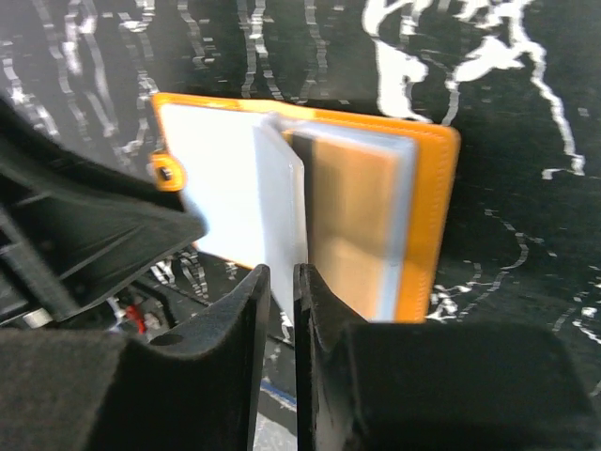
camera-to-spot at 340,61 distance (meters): 0.14
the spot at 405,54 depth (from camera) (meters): 0.13
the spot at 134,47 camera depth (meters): 0.20
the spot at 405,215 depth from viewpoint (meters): 0.15
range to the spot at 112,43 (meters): 0.21
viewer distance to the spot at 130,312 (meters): 0.39
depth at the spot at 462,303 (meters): 0.17
